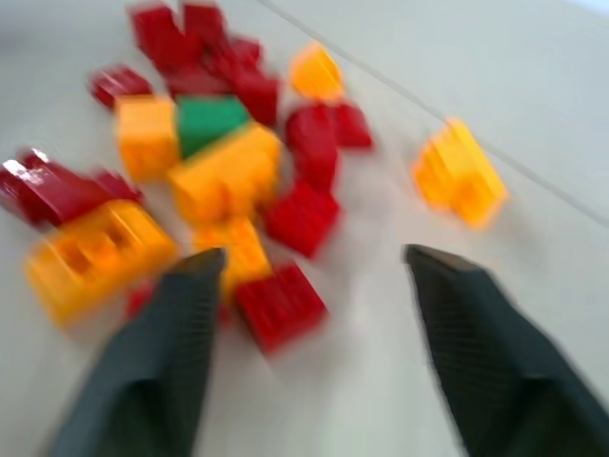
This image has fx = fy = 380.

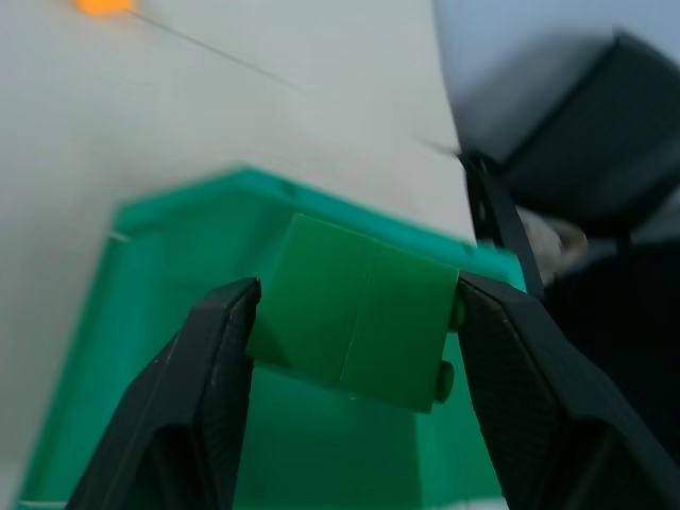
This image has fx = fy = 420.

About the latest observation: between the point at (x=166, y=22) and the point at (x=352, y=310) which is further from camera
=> That's the point at (x=166, y=22).
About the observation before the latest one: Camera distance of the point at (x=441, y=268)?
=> 0.084 meters or so.
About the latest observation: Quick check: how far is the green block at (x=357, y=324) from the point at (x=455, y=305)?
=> It's about 0.023 meters.
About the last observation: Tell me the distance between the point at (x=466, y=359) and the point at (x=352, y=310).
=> Best guess: 0.028 meters.
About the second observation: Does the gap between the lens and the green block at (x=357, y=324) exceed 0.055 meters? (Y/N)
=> Y.
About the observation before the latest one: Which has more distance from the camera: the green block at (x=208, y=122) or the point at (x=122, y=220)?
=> The green block at (x=208, y=122) is further.
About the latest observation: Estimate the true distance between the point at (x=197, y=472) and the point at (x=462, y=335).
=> Somewhere around 0.061 meters.
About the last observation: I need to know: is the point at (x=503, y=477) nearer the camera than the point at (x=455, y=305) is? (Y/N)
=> Y.
